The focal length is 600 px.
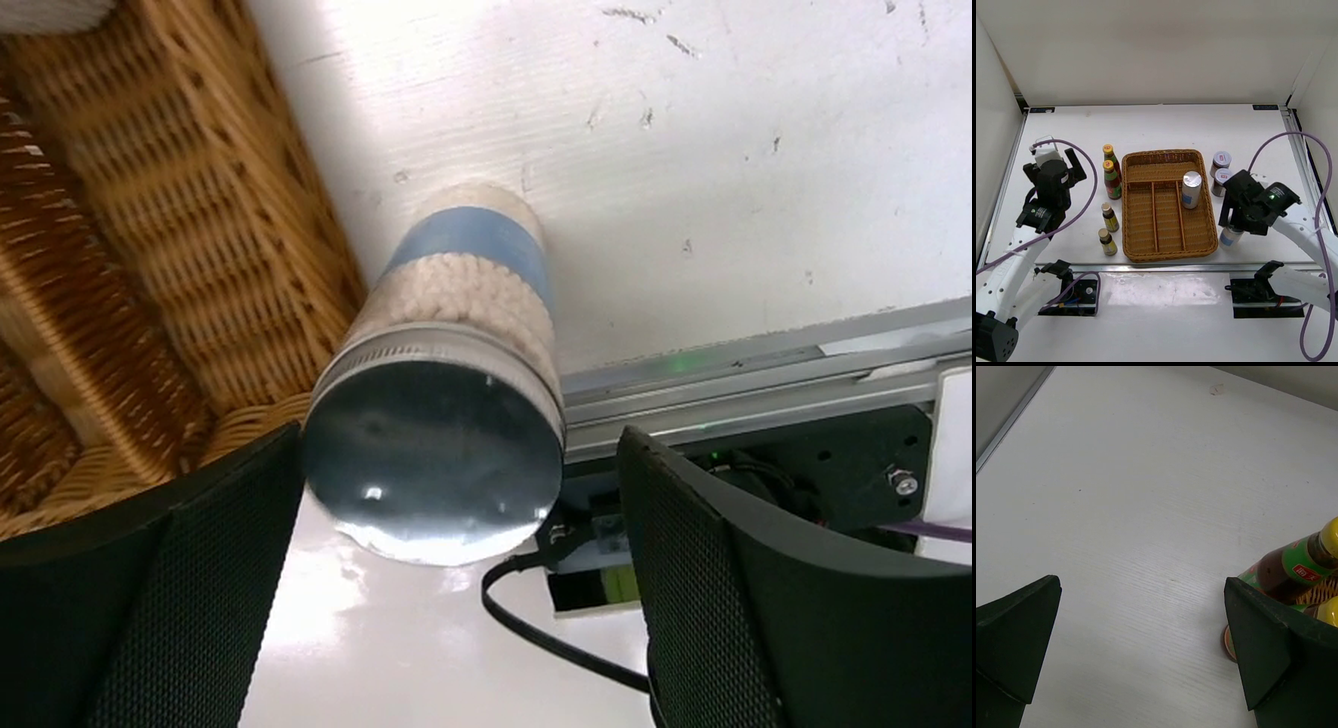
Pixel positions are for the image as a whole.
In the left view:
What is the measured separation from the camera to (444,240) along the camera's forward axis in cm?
17.6

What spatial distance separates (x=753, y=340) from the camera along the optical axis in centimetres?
27.1

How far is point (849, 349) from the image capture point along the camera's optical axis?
27.8 cm

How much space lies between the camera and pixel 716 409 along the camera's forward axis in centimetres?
29.3

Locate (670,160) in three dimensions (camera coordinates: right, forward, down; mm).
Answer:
(73, 233, -84)

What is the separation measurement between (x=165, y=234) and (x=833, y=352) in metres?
0.31

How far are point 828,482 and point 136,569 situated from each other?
1.045 ft

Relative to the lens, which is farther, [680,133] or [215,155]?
[680,133]

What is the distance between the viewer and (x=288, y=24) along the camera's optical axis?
215 millimetres

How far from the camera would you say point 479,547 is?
129mm

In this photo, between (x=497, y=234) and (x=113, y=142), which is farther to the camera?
(x=113, y=142)

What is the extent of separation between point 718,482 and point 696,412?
0.654 ft

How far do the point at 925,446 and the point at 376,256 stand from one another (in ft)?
0.92

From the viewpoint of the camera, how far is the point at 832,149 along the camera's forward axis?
22.9 cm

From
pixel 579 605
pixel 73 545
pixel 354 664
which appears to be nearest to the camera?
pixel 73 545

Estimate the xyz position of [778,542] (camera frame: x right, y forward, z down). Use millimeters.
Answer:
(38, 77, 22)

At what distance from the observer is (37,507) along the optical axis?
27.1cm
